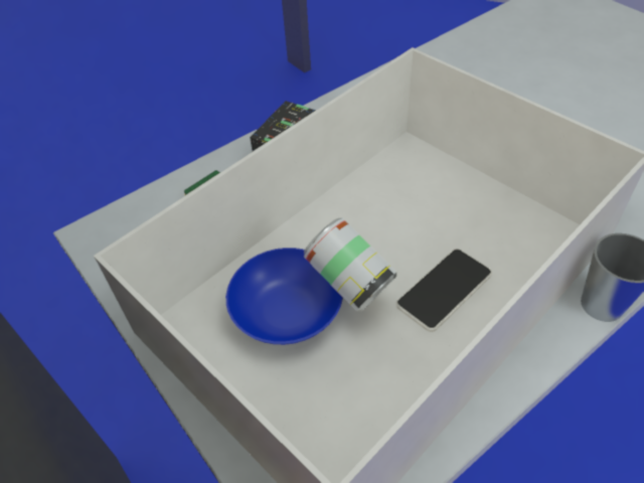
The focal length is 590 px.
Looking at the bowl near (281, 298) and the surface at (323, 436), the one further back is the bowl near (281, 298).
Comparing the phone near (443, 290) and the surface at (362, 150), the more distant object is the surface at (362, 150).
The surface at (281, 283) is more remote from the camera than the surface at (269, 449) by 26.1 centimeters.
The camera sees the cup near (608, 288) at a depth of 75.5 centimeters.
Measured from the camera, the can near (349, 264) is 75.5 centimeters away.
